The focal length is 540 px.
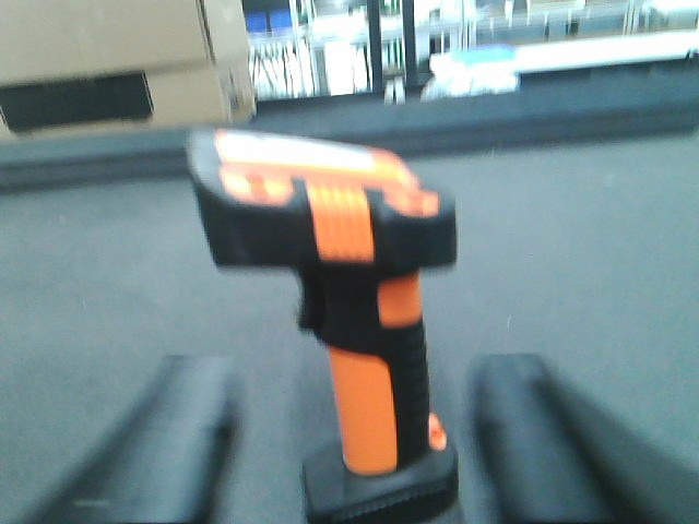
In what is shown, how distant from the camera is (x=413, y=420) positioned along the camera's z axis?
250mm

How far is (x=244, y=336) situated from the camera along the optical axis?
42.9 cm

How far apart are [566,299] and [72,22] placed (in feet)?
2.583

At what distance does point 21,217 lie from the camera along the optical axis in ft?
2.468

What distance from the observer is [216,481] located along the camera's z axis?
0.268ft

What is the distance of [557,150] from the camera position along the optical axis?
2.590 ft

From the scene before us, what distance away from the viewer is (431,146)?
82.5cm

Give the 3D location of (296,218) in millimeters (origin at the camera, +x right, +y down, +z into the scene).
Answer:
(-18, -9, 183)

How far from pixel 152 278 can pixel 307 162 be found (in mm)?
386

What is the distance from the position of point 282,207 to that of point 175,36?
0.741m

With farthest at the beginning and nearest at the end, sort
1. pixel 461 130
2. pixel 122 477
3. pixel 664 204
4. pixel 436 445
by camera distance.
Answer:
1. pixel 461 130
2. pixel 664 204
3. pixel 436 445
4. pixel 122 477

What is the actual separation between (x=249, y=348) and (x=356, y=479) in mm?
175

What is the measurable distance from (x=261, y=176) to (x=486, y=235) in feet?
1.322

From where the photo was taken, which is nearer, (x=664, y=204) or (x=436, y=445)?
(x=436, y=445)

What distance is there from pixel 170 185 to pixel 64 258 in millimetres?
248

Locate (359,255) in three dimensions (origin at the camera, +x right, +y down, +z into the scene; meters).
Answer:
(0.004, 0.004, 0.196)

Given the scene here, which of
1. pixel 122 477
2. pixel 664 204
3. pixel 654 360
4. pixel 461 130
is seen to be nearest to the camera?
pixel 122 477

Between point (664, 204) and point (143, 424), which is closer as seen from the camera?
point (143, 424)

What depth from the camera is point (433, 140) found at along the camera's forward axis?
2.694ft

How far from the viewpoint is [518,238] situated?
1.776ft

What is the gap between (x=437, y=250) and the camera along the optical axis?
0.205 metres

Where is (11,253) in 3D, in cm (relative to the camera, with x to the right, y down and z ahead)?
(-39.5, 0.9, 63.6)

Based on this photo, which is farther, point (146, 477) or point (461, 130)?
point (461, 130)
